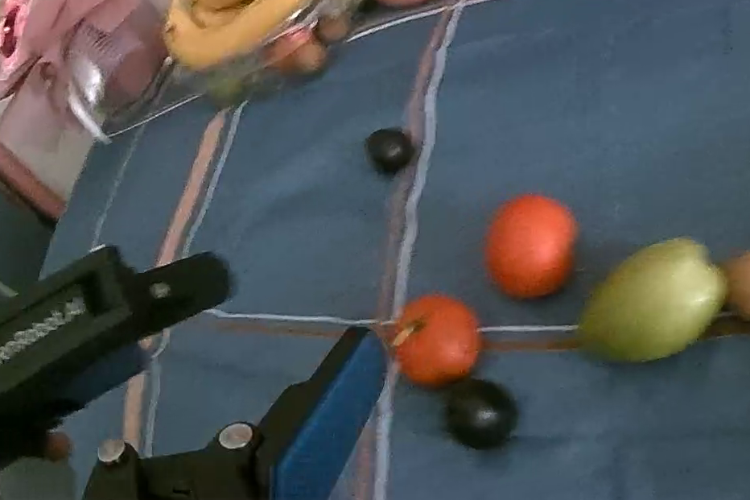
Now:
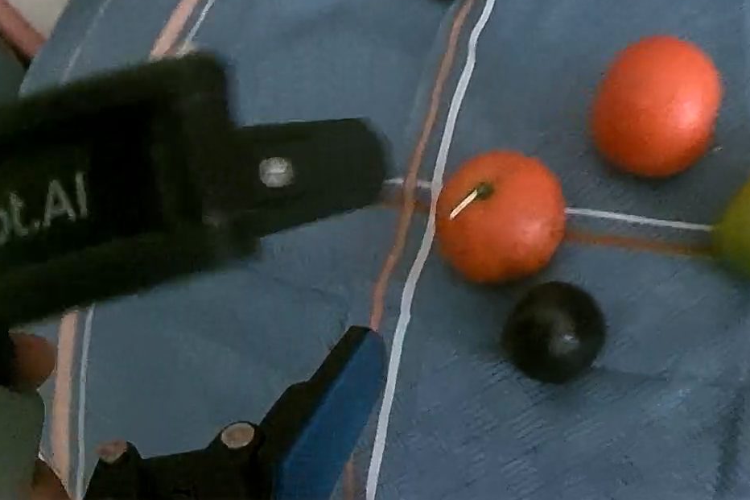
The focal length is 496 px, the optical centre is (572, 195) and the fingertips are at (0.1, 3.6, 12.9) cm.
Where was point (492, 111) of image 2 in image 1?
[430, 260]
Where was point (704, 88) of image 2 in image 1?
[558, 226]
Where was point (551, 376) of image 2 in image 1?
[483, 445]
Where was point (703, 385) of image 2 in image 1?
[590, 442]
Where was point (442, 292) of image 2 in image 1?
[404, 396]
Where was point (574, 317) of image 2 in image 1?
[489, 402]
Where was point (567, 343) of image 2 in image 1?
[487, 420]
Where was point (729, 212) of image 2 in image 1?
[585, 315]
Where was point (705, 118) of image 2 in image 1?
[562, 248]
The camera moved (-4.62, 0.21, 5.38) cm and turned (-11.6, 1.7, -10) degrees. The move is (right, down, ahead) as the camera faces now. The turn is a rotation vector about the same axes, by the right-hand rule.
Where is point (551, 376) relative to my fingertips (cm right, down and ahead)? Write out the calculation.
In image 1: (483, 445)
Lens distortion: too large to triangulate
Estimated depth ≈ 12.2 cm
Right of the camera ≈ -0.5 cm
Down from the camera ≈ 4.7 cm
From the fingertips = (right, down, depth) − fingertips = (-0.5, 4.7, 12.2) − (0.1, 3.6, 12.9) = (-0.6, 1.1, -0.7) cm
Would closing now pinch that exact spot? yes
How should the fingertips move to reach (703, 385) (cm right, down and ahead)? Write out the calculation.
In image 1: (590, 442)
Lens distortion: too large to triangulate
Estimated depth ≈ 12.6 cm
Right of the camera ≈ 3.6 cm
Down from the camera ≈ 5.2 cm
From the fingertips = (right, down, depth) − fingertips = (3.6, 5.2, 12.6) − (0.1, 3.6, 12.9) = (3.5, 1.6, -0.3) cm
Would closing now pinch that exact spot? maybe
